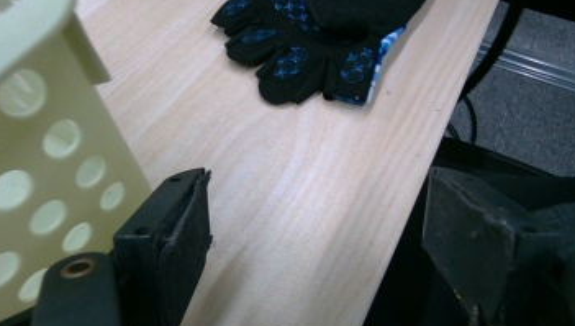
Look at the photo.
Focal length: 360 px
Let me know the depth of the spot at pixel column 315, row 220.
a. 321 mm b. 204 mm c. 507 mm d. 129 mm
d. 129 mm
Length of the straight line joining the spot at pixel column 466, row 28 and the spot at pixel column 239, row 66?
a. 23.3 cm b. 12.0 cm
b. 12.0 cm
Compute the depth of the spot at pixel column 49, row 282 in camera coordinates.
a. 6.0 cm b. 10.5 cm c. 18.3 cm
a. 6.0 cm
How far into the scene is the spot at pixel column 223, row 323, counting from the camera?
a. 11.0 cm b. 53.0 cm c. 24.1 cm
a. 11.0 cm
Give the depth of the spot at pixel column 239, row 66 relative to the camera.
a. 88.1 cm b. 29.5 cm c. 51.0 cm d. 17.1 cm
d. 17.1 cm
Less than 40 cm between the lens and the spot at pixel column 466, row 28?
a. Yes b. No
a. Yes
